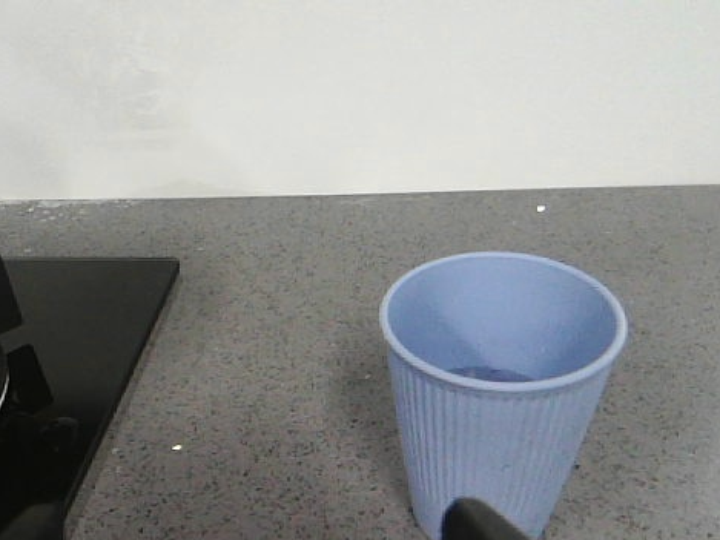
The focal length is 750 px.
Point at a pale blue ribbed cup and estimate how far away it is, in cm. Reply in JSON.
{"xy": [505, 341], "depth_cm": 30.4}
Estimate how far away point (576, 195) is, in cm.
53.4
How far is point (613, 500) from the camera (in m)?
0.330
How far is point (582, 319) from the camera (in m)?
0.275
